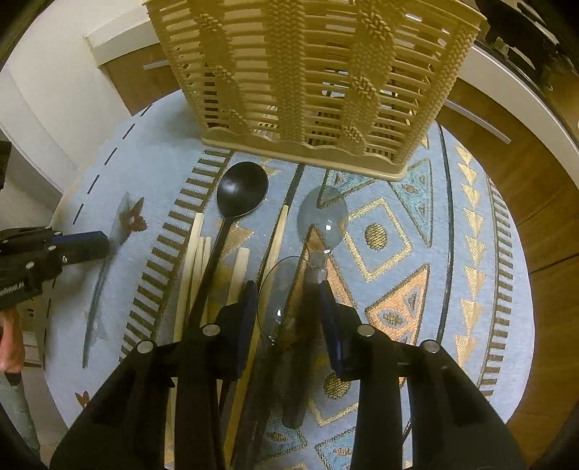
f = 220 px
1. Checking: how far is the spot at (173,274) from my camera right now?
0.141 m
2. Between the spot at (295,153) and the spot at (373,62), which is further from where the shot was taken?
The spot at (295,153)
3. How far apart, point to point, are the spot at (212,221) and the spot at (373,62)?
0.144 m
